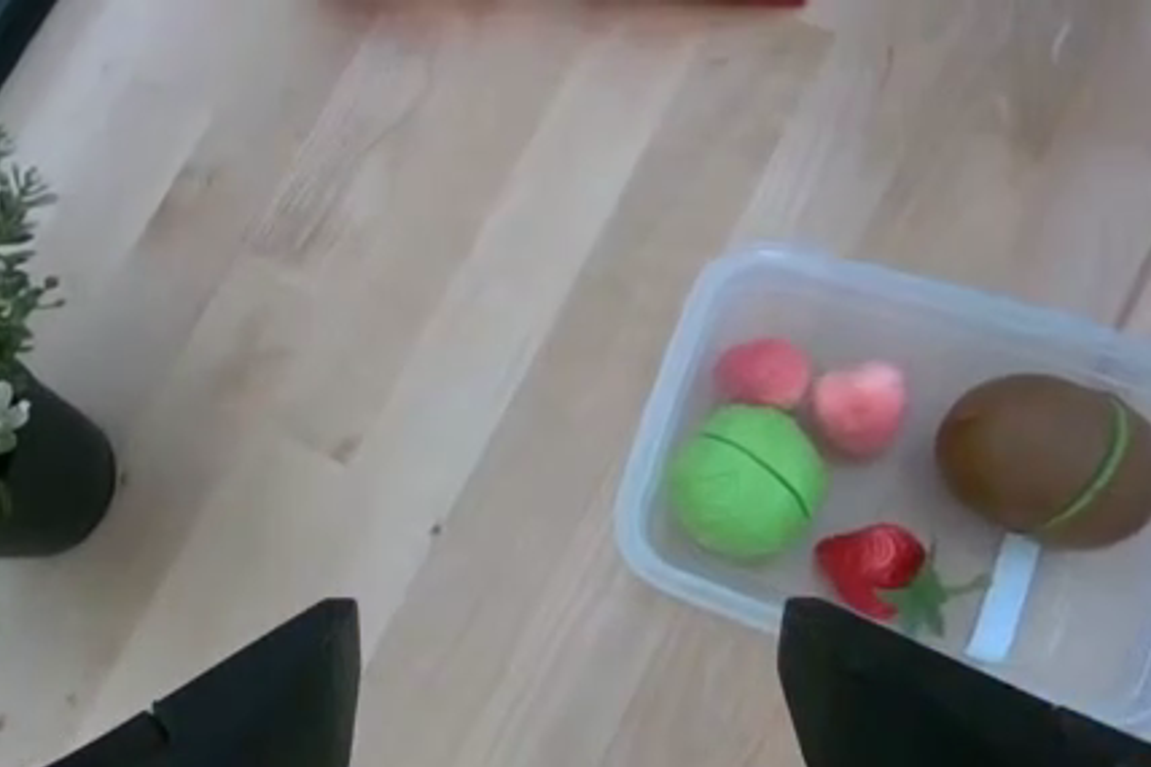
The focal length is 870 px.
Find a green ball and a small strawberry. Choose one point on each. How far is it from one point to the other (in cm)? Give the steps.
Green ball: at (746, 483), depth ≈ 28.4 cm
Small strawberry: at (872, 563), depth ≈ 28.4 cm
Offset in the image plane ≈ 4.9 cm
Depth offset = 28.4 − 28.4 = 0.0 cm
Straight-line distance = √(offset in the image plane² + depth offset²) = √(4.9² + 0.0²) = 4.9 cm
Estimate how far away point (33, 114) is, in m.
0.412
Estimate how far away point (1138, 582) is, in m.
0.295
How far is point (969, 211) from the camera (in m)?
0.331
